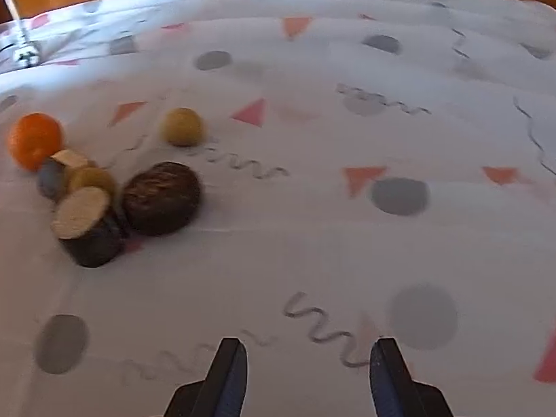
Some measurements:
Comparing the orange near (x=35, y=136) and the dark round fruit near (x=159, y=201), the smaller distance from the camera belongs to the dark round fruit.
A gripper closing on the dark round fruit near (x=159, y=201) needs an opening of about 4.2 cm.
